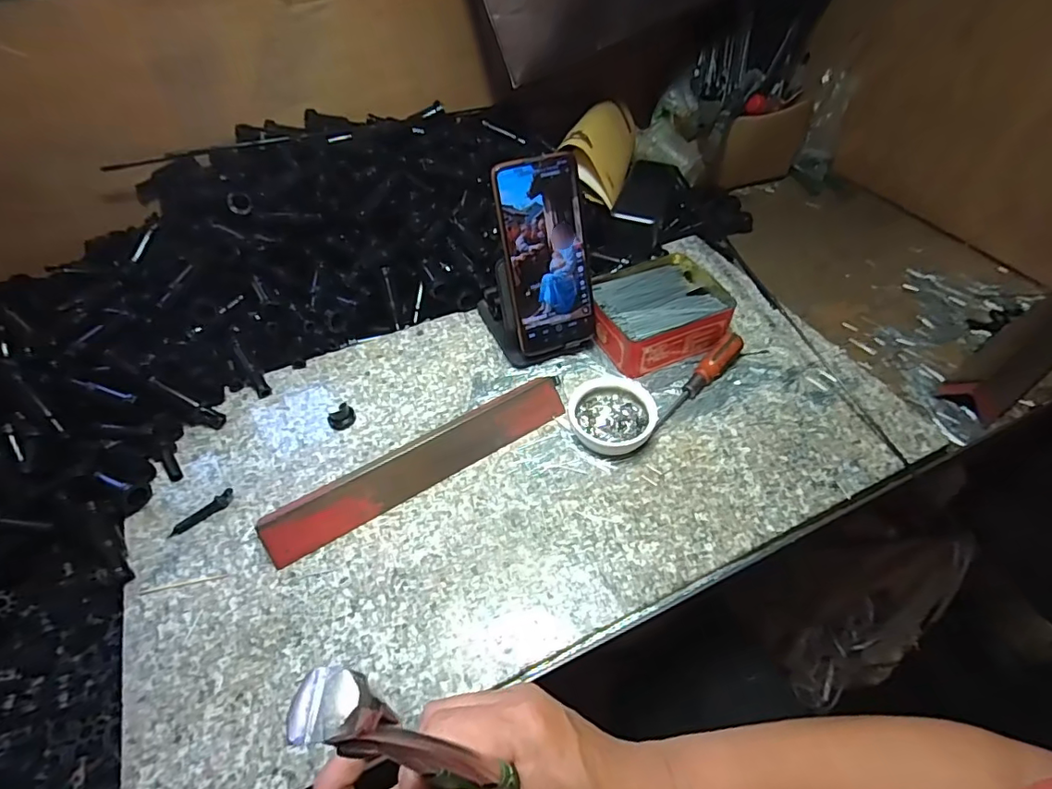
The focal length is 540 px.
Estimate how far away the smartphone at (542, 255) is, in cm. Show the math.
Opposite edges: (527, 158), (551, 355)
Real size across the view ≈ 17.6 cm
Size in pixels = √((551 − 527)² + (355 − 158)²) = 198 px
Depth = focal length × real size / size in pixels = 540 × 17.6 / 198 = 48.0 cm
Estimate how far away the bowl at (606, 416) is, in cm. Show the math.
Opposite edges: (567, 416), (659, 416)
Real size across the view ≈ 7.9 cm
Size in pixels = 659 − 567 = 92 px
Depth = focal length × real size / size in pixels = 540 × 7.9 / 92 = 46.4 cm
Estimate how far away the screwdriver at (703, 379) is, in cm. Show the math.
Opposite edges: (655, 428), (743, 339)
Real size across the view ≈ 11.2 cm
Size in pixels = √((743 − 655)² + (428 − 339)²) = 125 px
Depth = focal length × real size / size in pixels = 540 × 11.2 / 125 = 48.4 cm
